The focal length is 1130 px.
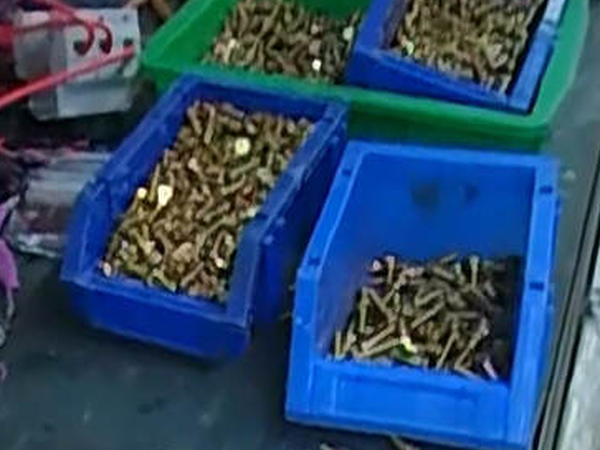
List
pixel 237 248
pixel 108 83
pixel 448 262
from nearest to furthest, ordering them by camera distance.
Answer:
1. pixel 237 248
2. pixel 448 262
3. pixel 108 83

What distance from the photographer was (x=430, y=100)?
0.634 m

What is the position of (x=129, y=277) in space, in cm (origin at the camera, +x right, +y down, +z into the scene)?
(-8.4, 2.6, 55.4)

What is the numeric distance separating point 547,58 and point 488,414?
27.5 centimetres

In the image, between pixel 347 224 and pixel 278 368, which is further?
pixel 347 224

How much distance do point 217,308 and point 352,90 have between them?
15.9 cm

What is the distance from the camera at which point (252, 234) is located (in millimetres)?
544

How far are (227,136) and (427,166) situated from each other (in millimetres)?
113

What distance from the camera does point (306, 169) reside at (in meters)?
0.569

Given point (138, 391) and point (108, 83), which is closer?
point (138, 391)

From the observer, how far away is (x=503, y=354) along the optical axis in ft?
1.767

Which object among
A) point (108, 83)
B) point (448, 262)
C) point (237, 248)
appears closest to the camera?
point (237, 248)

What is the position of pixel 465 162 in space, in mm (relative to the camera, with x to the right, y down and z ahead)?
(83, -31, 577)

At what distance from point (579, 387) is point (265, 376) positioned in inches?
6.29

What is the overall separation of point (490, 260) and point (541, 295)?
0.089 meters

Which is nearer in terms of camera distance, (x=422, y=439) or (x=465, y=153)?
(x=422, y=439)

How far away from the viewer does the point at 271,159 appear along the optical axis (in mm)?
602

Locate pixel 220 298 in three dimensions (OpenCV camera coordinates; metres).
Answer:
(-0.038, 0.035, 0.543)

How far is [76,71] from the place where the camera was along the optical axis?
676 mm

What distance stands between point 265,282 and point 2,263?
0.560 ft

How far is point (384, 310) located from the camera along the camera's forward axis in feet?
1.870

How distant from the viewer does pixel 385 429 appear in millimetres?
504

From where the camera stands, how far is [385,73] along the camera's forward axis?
62.8 cm
